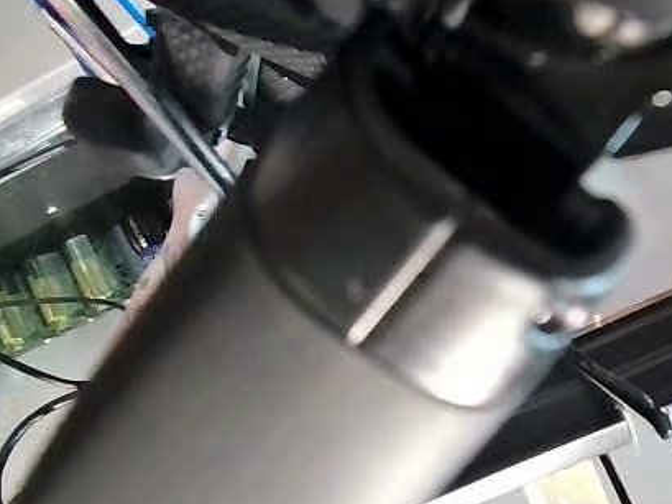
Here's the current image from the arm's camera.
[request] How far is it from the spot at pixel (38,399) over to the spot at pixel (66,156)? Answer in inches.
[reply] 17 in
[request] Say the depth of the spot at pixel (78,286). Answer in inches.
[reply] 28 in
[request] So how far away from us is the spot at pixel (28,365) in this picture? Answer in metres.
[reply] 0.75 m
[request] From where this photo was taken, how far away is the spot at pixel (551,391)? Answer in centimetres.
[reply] 41 cm
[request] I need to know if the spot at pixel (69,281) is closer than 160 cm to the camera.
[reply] Yes
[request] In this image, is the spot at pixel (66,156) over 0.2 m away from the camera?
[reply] Yes
